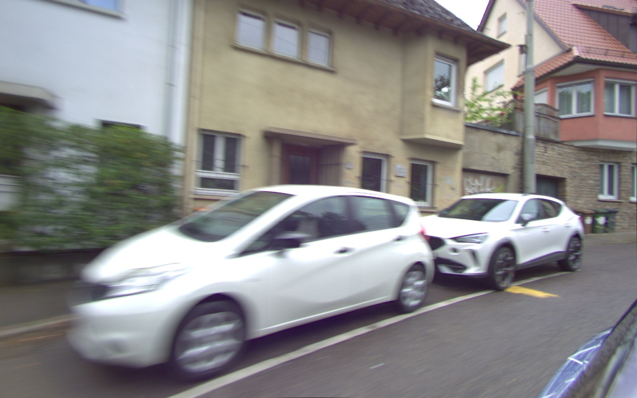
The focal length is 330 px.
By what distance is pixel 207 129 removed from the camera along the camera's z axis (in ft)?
24.0

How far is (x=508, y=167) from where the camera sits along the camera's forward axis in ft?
38.4

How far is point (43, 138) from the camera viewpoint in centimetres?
436

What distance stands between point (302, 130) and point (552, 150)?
1054cm

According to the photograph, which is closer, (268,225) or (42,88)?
(268,225)

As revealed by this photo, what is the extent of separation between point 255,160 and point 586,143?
44.3 feet

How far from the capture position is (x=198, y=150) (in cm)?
721

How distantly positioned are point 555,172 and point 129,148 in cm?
1433

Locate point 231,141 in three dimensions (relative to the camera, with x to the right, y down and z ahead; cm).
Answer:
(-189, -119, 757)

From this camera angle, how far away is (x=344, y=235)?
4930 mm

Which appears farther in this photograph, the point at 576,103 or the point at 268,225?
the point at 576,103

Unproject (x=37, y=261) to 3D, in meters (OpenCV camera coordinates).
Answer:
(-3.68, 0.85, 4.38)

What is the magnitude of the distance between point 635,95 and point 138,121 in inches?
705

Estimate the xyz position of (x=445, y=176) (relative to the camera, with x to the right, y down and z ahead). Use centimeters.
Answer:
(395, -53, 994)

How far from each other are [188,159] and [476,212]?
6.38 meters

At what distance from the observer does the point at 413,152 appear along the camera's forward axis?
9475mm

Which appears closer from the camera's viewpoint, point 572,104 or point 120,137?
point 120,137

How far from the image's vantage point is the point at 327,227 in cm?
384

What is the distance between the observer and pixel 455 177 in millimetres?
10135

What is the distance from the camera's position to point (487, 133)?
11.3m

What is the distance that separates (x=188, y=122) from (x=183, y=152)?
64 cm

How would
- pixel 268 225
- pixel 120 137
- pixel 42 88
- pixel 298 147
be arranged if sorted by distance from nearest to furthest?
pixel 268 225
pixel 120 137
pixel 42 88
pixel 298 147

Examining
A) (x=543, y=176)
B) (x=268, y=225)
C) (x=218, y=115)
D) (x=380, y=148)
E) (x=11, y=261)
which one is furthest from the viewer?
(x=543, y=176)
